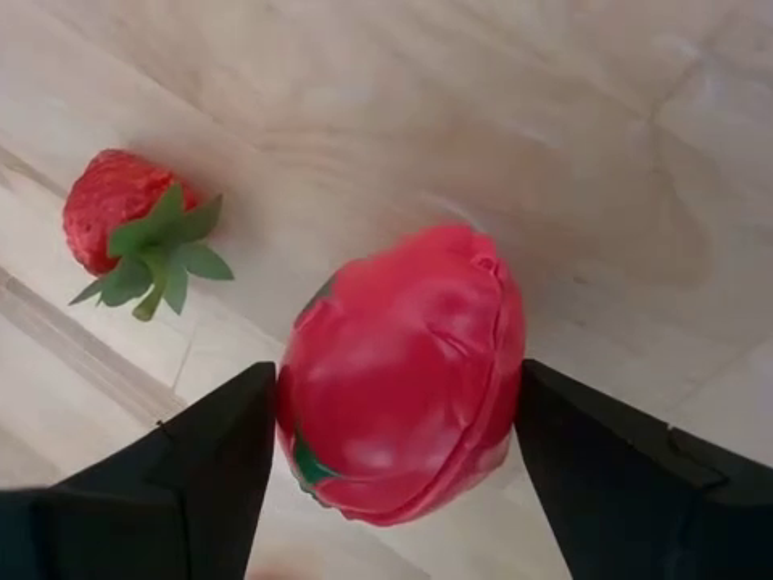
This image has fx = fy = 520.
To correct an aim that landed on the round red toy fruit at (408, 395) when the small strawberry at (124, 218) was the target, which way in the image should it move, right or left? -> Left.
If this photo were rotated 90 degrees counterclockwise, would the small strawberry at (124, 218) end up nearer the bottom or top? -> Bottom.
A curtain is lowered over the photo from its top edge. Which of the round red toy fruit at (408, 395) or the small strawberry at (124, 218) gets covered first? -> The small strawberry.
